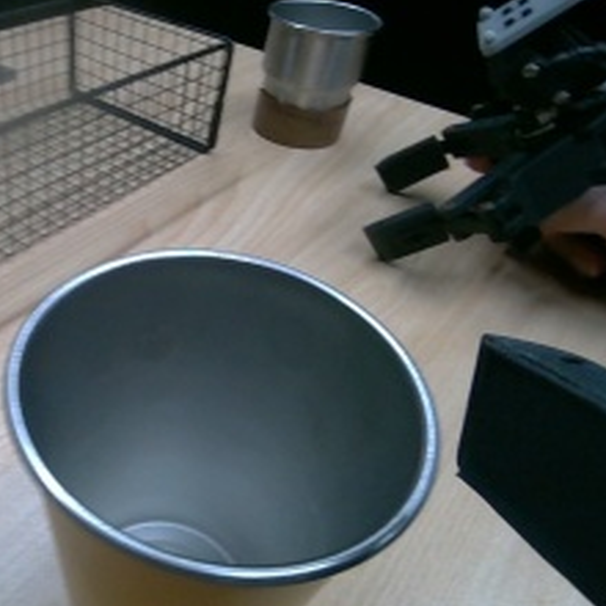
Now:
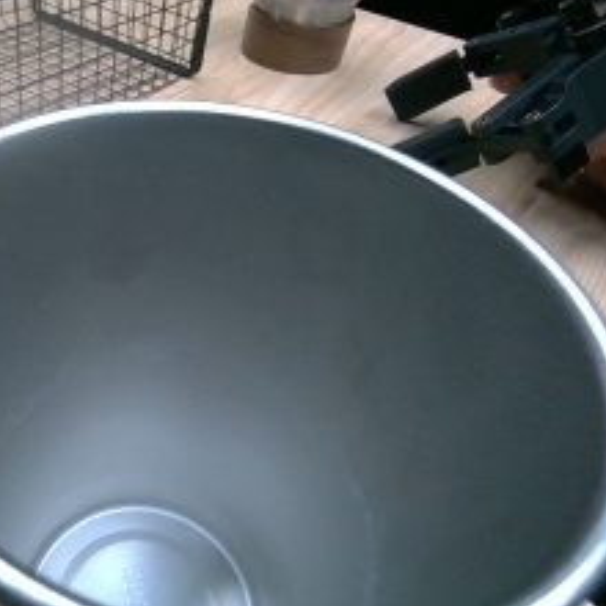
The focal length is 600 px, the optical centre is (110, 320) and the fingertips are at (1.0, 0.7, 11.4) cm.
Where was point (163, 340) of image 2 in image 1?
[182, 397]
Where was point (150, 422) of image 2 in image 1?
[172, 456]
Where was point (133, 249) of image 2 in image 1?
[163, 337]
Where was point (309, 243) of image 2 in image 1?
[280, 337]
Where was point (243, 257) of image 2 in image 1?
[237, 343]
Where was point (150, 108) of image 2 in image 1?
[176, 252]
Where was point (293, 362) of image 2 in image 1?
[272, 415]
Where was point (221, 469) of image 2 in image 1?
[224, 491]
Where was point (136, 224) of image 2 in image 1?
[165, 322]
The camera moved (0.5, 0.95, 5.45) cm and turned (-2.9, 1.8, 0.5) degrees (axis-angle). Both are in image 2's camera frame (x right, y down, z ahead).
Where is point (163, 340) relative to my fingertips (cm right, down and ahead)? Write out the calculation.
Match in image 1: (182, 397)
Lens distortion: small
Without the rotation = (182, 397) rotated by (2.9, -1.8, -0.5) degrees = (163, 366)
Parallax in y = 366 − 340 = 26 px
Pixels from centre = 366 − 320 = 46 px
Depth = (focal length × move down − pixels from centre × move ahead) / parallax = (600 × 0.95 − 46 × 5.45) / 26 = (570 − 250.7) / 26 = 319.3 / 26 = 12.3 cm
Right of the camera = (x − centre x) × depth / focal length = (163 − 110) × 12.3 / 600 = 1.1 cm
Down from the camera = (y − centre y) × depth / focal length = (340 − 320) × 12.3 / 600 = 0.4 cm
Offset = (right, down, depth) − fingertips = (1.1, 0.4, 12.3) − (1.0, 0.7, 11.4) = (0.1, -0.3, 0.9) cm
Between the fingers? maybe
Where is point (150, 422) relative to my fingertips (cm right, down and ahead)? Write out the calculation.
Match in image 1: (172, 456)
Lens distortion: small
Without the rotation = (172, 456) rotated by (2.9, -1.8, -0.5) degrees = (154, 424)
Parallax in x = 154 − 150 = 4 px, too small to triangulate
Estimated depth ≈ 13.5 cm
Right of the camera = (x − centre x) × depth / focal length = (150 − 110) × 13.5 / 600 = 0.9 cm
Down from the camera = (y − centre y) × depth / focal length = (422 − 320) × 13.5 / 600 = 2.3 cm
Offset = (right, down, depth) − fingertips = (0.9, 2.3, 13.5) − (1.0, 0.7, 11.4) = (-0.1, 1.6, 2.1) cm
Between the fingers? no
